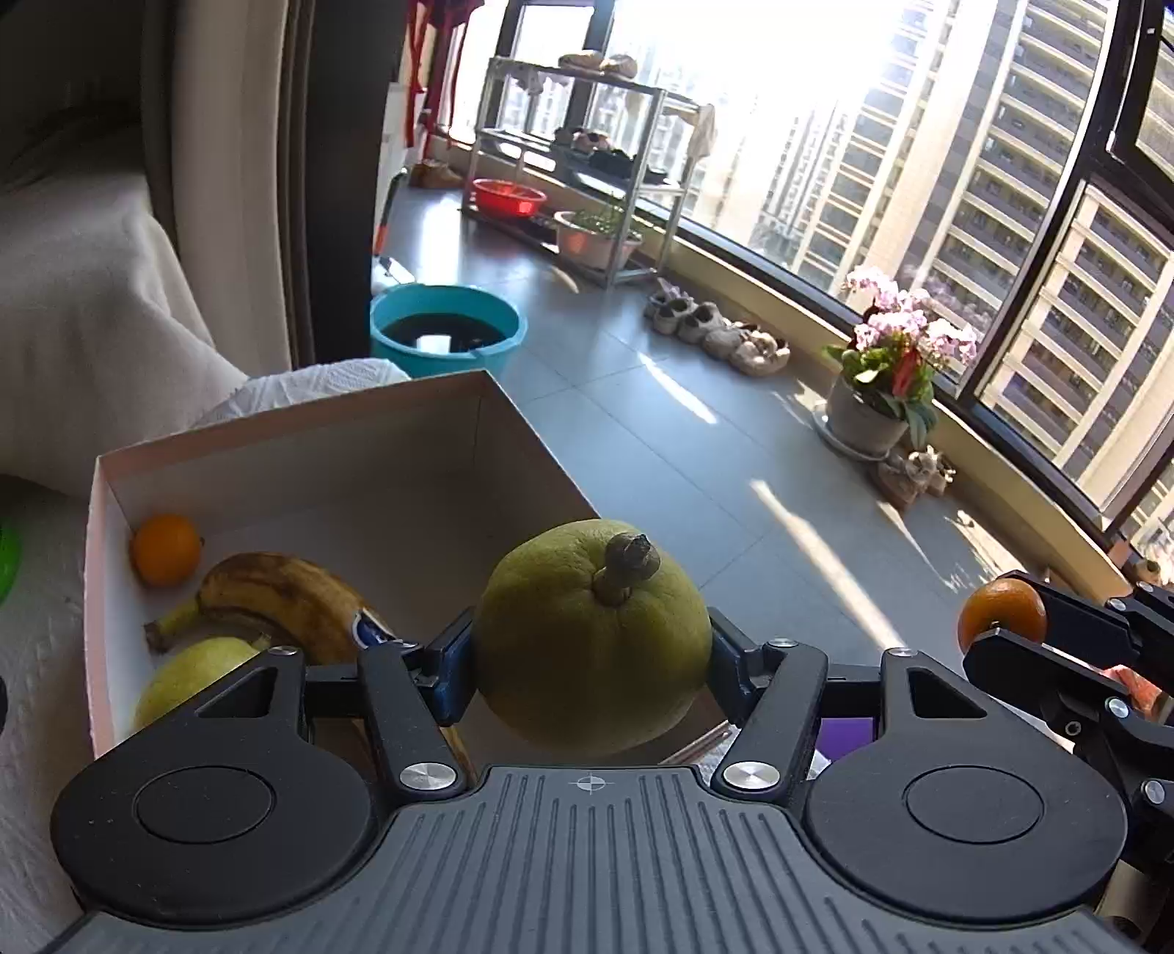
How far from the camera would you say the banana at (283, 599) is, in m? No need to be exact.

0.18 meters

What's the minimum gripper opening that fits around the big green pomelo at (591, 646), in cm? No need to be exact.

5 centimeters

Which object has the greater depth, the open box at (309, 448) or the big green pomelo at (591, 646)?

the open box

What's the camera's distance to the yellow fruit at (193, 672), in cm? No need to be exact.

13 centimeters

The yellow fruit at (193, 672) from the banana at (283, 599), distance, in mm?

54 millimeters

